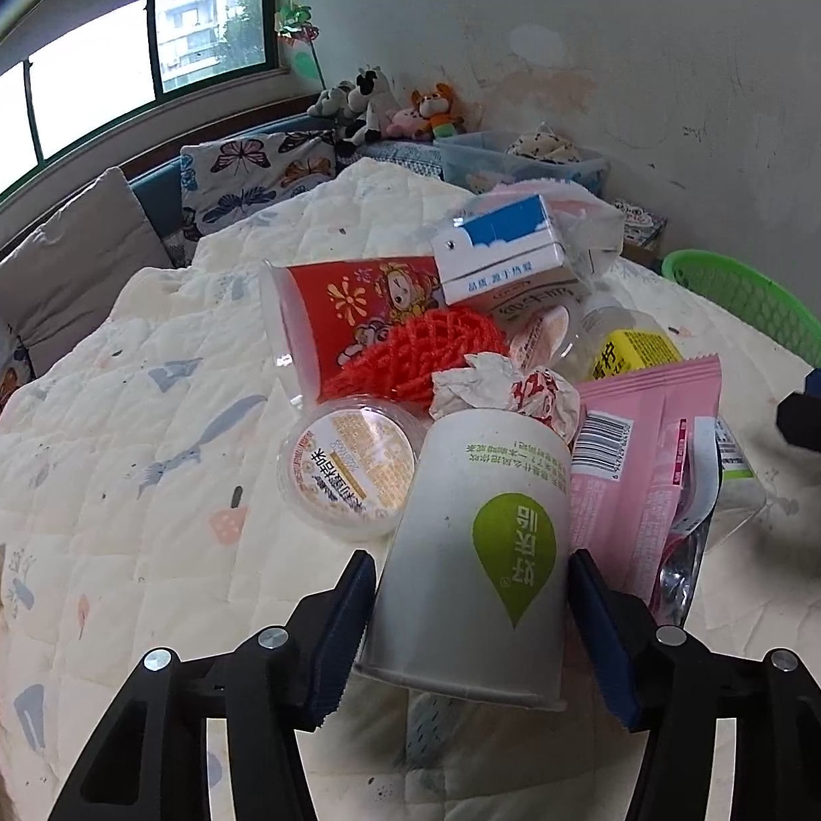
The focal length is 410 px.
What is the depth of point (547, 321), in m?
0.203
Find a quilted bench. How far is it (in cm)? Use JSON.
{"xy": [133, 433], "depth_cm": 21.9}
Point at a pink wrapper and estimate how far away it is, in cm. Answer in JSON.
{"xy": [643, 467], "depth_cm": 14.5}
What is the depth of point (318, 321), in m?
0.180
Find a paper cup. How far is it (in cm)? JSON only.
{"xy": [476, 560], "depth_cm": 9.4}
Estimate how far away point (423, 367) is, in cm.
17.7
